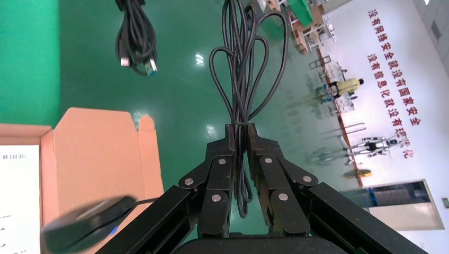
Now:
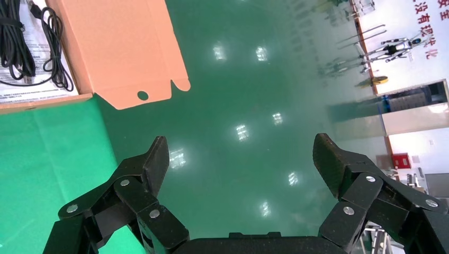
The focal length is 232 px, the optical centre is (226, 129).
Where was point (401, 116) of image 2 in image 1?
[388, 211]
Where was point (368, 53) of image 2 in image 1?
[351, 146]
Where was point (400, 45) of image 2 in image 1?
[379, 143]
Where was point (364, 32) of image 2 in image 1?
[346, 126]
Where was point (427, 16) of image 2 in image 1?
[399, 120]
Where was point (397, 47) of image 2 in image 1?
[377, 144]
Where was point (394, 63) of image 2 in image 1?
[376, 159]
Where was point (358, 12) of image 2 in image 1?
[340, 110]
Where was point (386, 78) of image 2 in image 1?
[370, 171]
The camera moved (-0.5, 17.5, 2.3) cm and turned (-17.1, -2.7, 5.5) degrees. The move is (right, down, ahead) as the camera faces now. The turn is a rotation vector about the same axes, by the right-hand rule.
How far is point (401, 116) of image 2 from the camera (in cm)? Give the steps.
Match in image 1: (388, 211)
Lens distortion: small
Corrected for the turn = (388, 211) rotated by (17.1, 2.7, -5.5) degrees = (400, 124)
Shift in y = 124 − 116 = 8 px, too small to triangulate
Estimated depth ≈ 413.8 cm
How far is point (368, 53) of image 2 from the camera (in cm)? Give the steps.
Match in image 1: (351, 146)
Lens distortion: small
Corrected for the turn = (351, 146) rotated by (17.1, 2.7, -5.5) degrees = (367, 62)
Shift in y = 62 − 53 = 9 px, too small to triangulate
Estimated depth ≈ 412.3 cm
